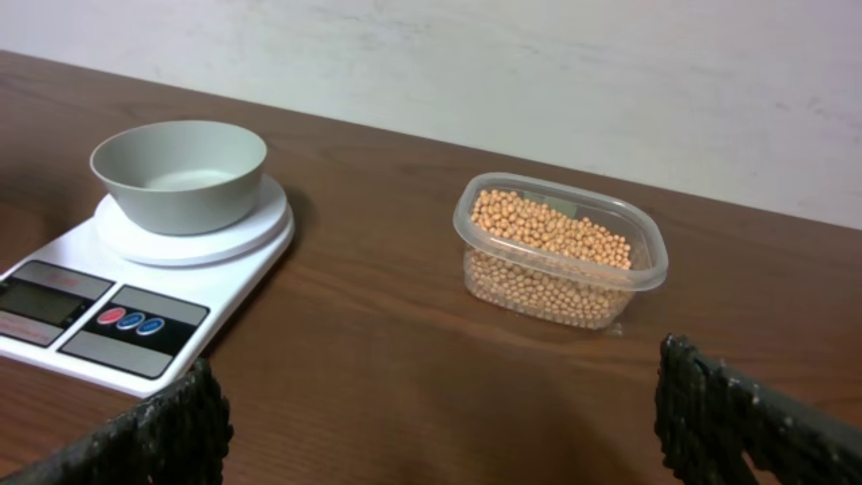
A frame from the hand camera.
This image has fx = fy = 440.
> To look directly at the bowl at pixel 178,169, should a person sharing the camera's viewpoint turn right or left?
Left
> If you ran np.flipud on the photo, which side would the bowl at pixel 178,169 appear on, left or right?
Left
